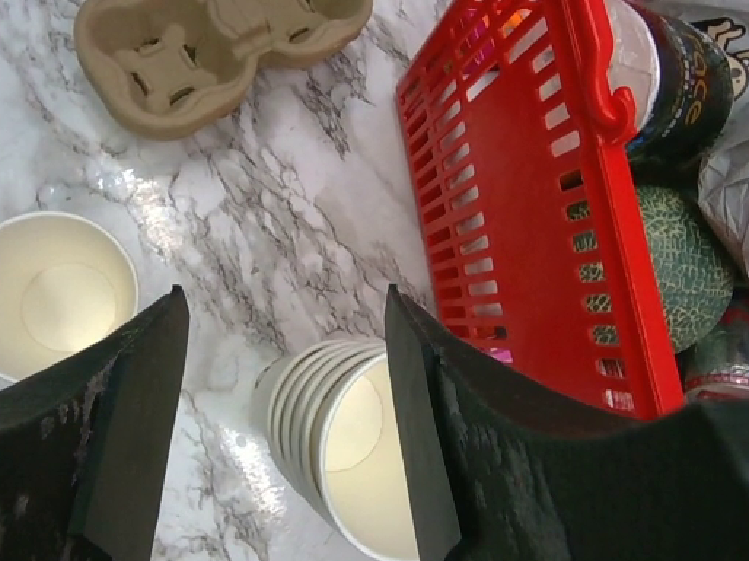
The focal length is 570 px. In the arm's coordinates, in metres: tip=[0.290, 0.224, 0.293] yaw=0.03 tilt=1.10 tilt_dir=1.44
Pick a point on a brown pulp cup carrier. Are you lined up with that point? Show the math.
Brown pulp cup carrier: at (174, 40)
Where the gripper would land if lowered straight down: (184, 339)
Error right in the image ≈ -0.017 m
Error up in the image ≈ 0.216 m
Image right, in the arm's axes = (cos(yaw), sin(yaw)) = (cos(0.03), sin(0.03)) = (1.000, 0.030)
Image up, in the arm's axes = (-sin(yaw), cos(yaw)) = (-0.030, 1.000)
Move = error right × image right + error up × image up = -0.017 × (1.000, 0.030) + 0.216 × (-0.030, 1.000) = (-0.023, 0.215) m
Target = tip + move = (0.290, 0.224) + (-0.023, 0.215) = (0.267, 0.439) m
Length of the move = √((-0.023)² + 0.215²) = 0.216 m
Lined up (within 0.02 m)? 0.216 ≥ 0.02, so no
